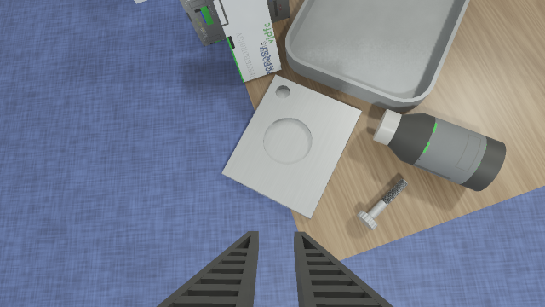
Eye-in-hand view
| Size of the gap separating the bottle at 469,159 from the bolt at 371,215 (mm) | 14 |
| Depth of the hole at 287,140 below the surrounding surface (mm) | 5 |
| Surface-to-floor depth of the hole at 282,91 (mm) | 7 |
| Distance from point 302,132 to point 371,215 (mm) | 100 |
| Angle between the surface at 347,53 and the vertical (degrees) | 90 |
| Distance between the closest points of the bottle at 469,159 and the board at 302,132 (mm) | 19 |
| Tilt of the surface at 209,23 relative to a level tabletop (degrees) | 90 |
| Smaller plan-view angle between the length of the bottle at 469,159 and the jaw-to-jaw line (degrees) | 25 |
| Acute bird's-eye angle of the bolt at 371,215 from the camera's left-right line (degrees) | 43 |
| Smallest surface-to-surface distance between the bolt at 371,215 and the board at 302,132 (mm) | 34 |
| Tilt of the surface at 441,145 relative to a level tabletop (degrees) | 17 |
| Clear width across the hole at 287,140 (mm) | 47 |
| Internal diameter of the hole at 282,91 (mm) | 15 |
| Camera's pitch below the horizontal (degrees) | 74 |
